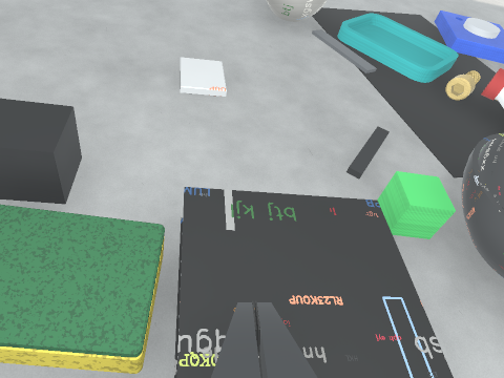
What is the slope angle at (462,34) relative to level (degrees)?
2
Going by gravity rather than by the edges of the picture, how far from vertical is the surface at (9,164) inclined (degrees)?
0
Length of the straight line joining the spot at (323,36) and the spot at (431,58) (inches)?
5.6
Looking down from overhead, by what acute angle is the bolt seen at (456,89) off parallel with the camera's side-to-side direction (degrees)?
47
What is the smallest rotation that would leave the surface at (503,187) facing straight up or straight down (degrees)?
52
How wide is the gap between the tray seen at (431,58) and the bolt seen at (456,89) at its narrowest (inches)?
0.8
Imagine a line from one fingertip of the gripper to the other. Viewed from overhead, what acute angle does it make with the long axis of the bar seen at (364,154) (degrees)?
56
